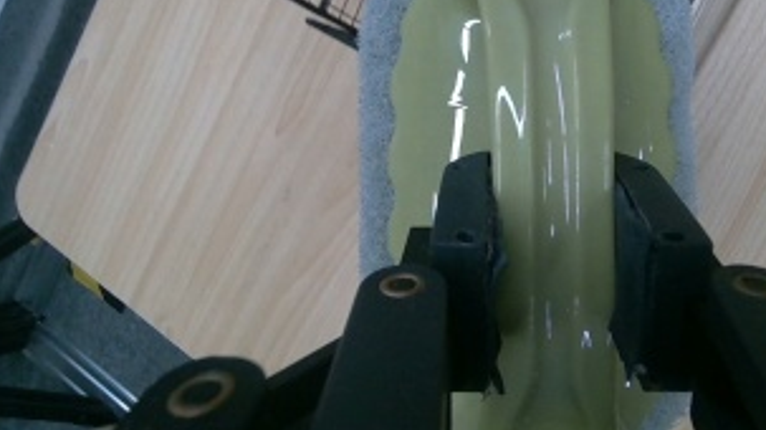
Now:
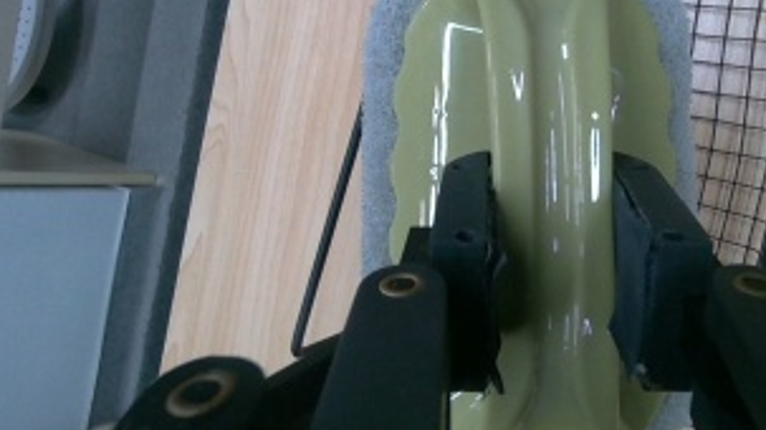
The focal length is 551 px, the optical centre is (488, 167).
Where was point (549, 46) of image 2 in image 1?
moved
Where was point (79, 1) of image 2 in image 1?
out of view
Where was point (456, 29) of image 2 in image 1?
moved
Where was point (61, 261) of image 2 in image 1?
out of view
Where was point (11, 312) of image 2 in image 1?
out of view
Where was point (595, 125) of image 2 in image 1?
moved
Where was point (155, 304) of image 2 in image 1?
[27, 101]
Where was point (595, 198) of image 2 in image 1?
moved
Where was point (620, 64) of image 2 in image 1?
moved
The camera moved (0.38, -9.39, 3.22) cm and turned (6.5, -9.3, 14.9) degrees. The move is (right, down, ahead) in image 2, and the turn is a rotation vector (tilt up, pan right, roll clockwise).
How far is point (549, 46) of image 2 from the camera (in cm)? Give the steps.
Same point in image 1: it moved, so can't triangulate
Depth ≈ 9.2 cm
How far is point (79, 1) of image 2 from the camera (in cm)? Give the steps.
Same point in image 1: out of view, so can't triangulate
Depth ≈ 150.4 cm
